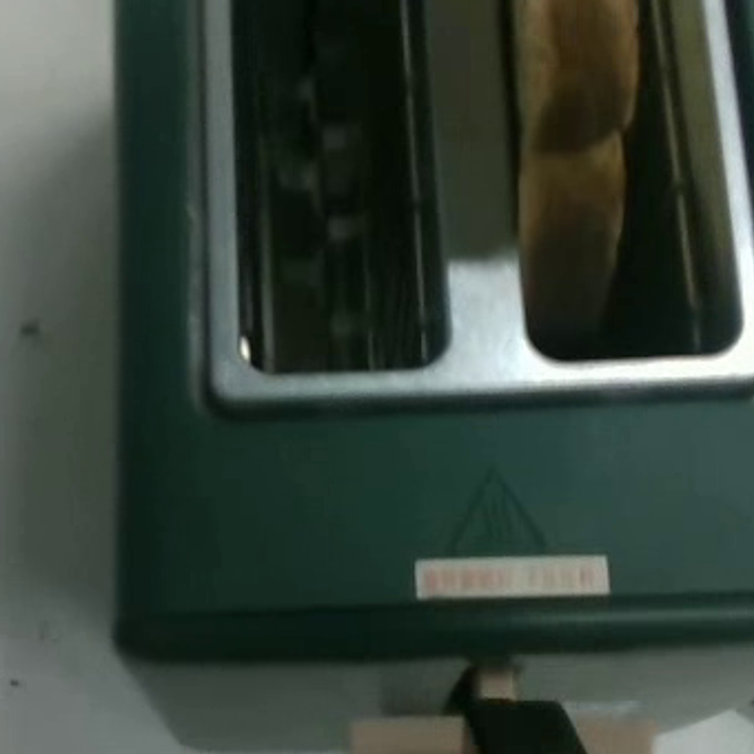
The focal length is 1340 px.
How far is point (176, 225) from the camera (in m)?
0.23
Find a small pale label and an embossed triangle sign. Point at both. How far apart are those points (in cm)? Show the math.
Small pale label: at (513, 577), depth: about 21.2 cm
Embossed triangle sign: at (497, 517), depth: about 21.4 cm
Difference across the image: about 1.0 cm
Depth difference = 21.4 - 21.2 = 0.2 cm
Straight-line distance = sqrt(difference across the image^2 + depth difference^2) = sqrt(1.0^2 + 0.2^2) = 1.0 cm
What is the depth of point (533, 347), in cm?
24.1
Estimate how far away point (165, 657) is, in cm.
21.6
